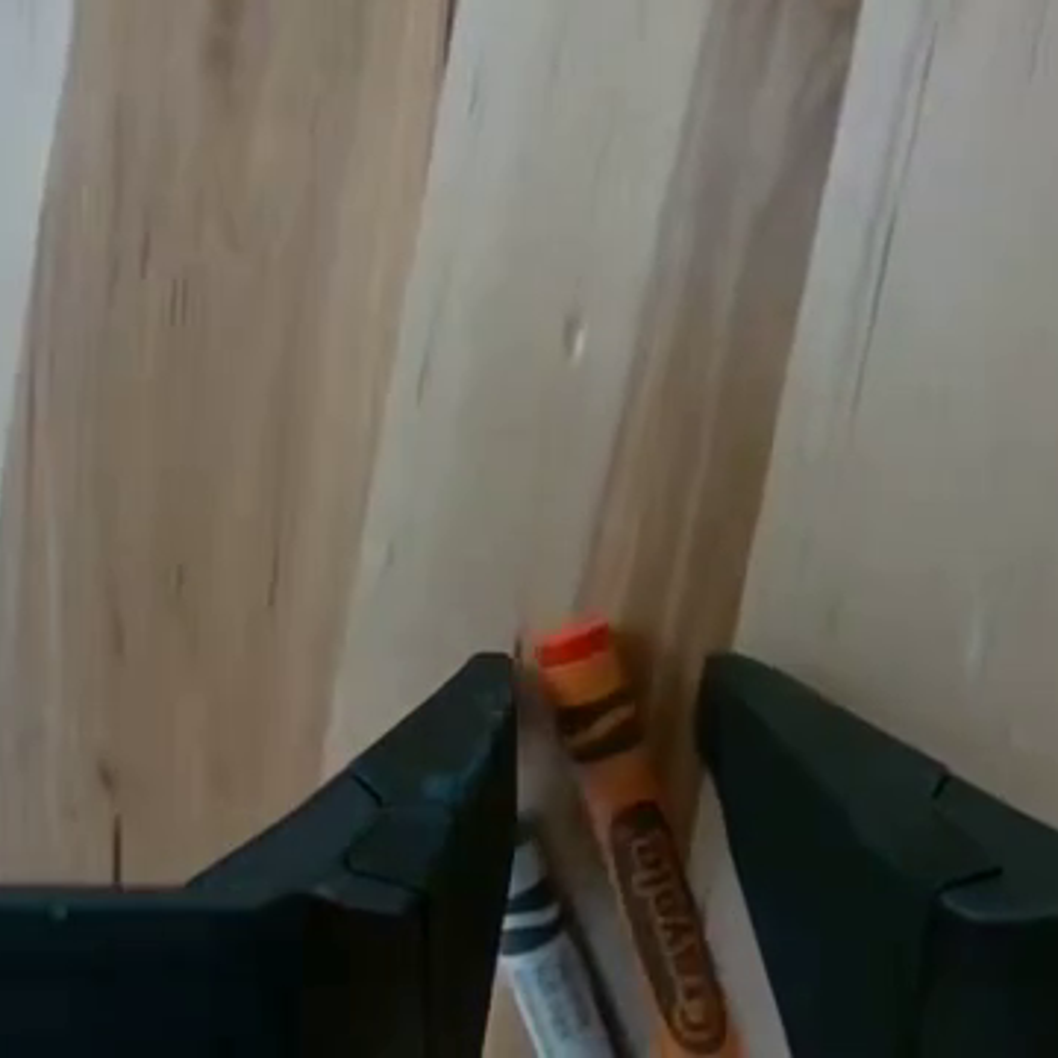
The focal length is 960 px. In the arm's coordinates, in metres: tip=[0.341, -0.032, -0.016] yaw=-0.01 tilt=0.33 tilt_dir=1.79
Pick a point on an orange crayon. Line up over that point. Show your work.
Orange crayon: pixel (601, 721)
Going straight down, the gripper lands at: (631, 702)
Error right in the image: about -0.003 m
Error up in the image: about 0.000 m
Image right, in the arm's axes = (cos(yaw), sin(yaw)) = (cos(-0.01), sin(-0.01)) = (1.000, -0.010)
Image up, in the arm's axes = (-sin(yaw), cos(yaw)) = (0.010, 1.000)
Move = error right * image right + error up * image up = -0.003 * (1.000, -0.010) + 0.000 * (0.010, 1.000) = (-0.003, 0.000) m
Goal = tip + move = (0.341, -0.032) + (-0.003, 0.000) = (0.338, -0.032) m
Distance to move = sqrt((-0.003)^2 + 0.000^2) = 0.003 m
Already lined up (within 0.02 m)? 0.003 < 0.02, so yes
